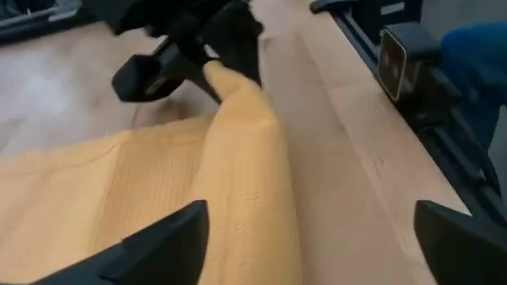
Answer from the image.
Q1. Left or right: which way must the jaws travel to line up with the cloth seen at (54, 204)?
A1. Left.

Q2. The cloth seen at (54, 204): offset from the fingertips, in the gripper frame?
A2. Left 19.3 cm; down 6.2 cm; forward 13.3 cm.

